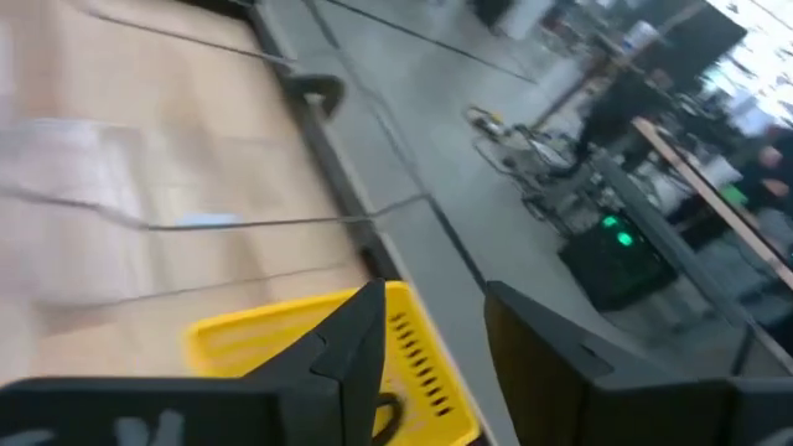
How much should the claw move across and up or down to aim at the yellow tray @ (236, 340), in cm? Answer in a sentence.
Jog 10.0 cm to the left and 8.0 cm down.
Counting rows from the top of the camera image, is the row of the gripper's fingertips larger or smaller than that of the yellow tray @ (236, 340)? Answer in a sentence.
The row number is smaller for the gripper's fingertips.
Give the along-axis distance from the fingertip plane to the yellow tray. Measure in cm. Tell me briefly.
Estimated 8.7 cm.
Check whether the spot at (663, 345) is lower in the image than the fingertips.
Yes.
